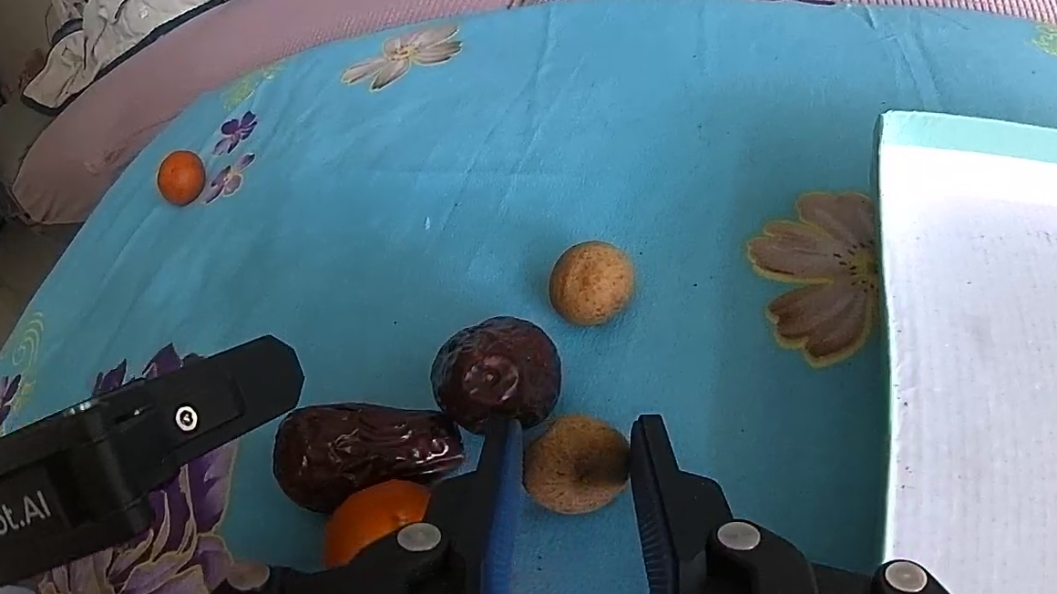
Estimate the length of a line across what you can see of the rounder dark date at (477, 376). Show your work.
Physical size ≈ 3.3 cm
Opposite edges: (430, 382), (560, 366)
Size in the image = sqrt((560 - 430)^2 + (382 - 366)^2) = 131 px
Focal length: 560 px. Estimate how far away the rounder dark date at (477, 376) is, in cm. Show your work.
Depth = focal length * physical size / size in the image = 560 * 3.3 / 131 = 14.1 cm
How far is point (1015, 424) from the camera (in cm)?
11.1
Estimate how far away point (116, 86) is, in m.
0.785
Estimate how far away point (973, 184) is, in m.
0.155
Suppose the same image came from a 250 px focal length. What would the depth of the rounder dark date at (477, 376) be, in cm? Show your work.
Depth = focal length * physical size / size in the image = 250 * 3.3 / 131 = 6.3 cm
